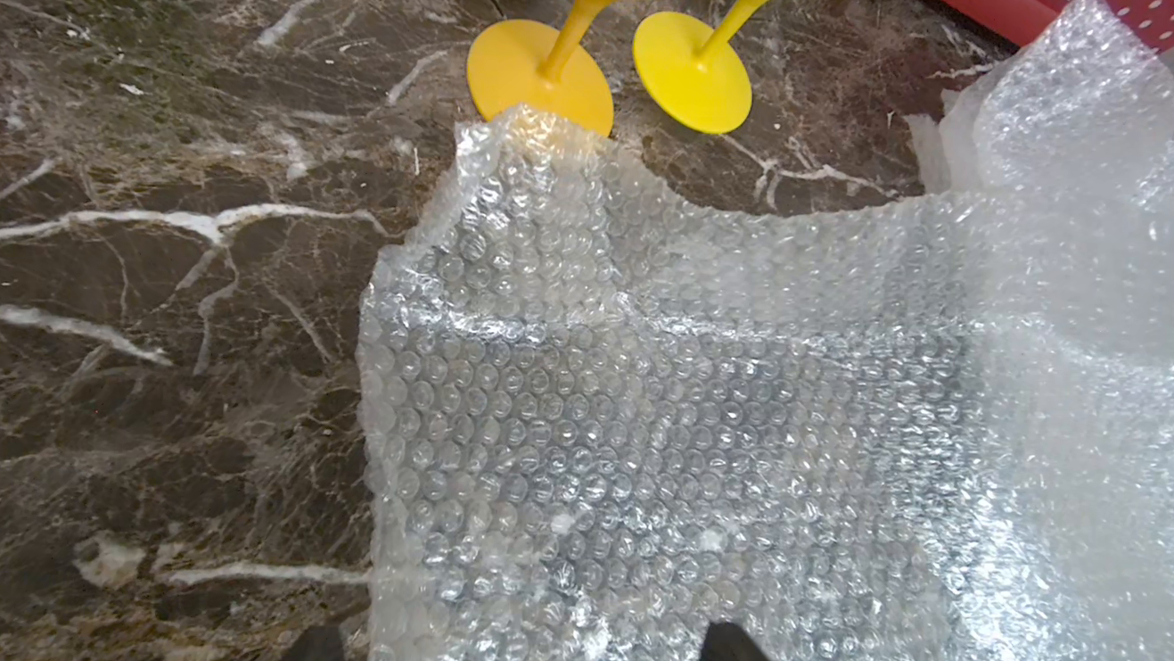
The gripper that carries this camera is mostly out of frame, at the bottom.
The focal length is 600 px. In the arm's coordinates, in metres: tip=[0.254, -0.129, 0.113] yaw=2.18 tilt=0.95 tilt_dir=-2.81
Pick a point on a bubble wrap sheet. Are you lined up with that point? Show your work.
Bubble wrap sheet: pixel (726, 363)
Going straight down, the gripper lands at: (398, 636)
Offset right in the image ~ 0.136 m
Offset up in the image ~ 0.100 m
Image right, in the arm's axes = (cos(yaw), sin(yaw)) = (cos(2.18), sin(2.18)) = (-0.572, 0.820)
Image up, in the arm's axes = (-sin(yaw), cos(yaw)) = (-0.820, -0.572)
Move = offset right * image right + offset up * image up = 0.136 * (-0.572, 0.820) + 0.100 * (-0.820, -0.572) = (-0.160, 0.054) m
Goal = tip + move = (0.254, -0.129) + (-0.160, 0.054) = (0.094, -0.075) m
Distance to move = sqrt((-0.160)**2 + 0.054**2) = 0.169 m
Lined up (within 0.02 m)? 0.169 >= 0.02, so no
